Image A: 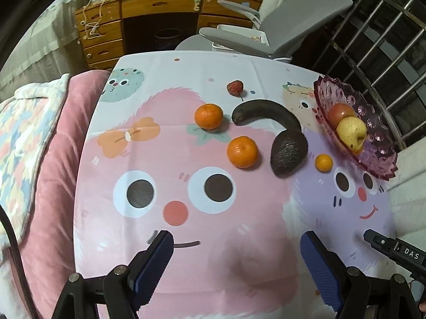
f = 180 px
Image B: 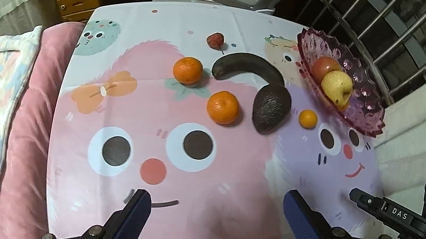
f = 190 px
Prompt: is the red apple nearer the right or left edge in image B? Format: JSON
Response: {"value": "right"}

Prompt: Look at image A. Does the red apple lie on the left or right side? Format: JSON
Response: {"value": "right"}

